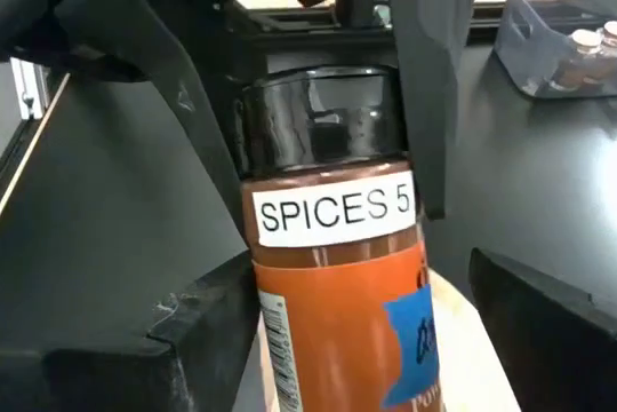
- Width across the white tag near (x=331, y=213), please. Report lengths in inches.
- about 0.5 in
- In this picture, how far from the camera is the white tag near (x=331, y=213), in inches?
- about 3.0 in
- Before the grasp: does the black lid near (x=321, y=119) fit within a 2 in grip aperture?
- yes
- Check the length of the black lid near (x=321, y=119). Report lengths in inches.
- about 1.4 in
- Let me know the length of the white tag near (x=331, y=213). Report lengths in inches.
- about 1.4 in
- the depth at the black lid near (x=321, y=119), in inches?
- about 3.0 in
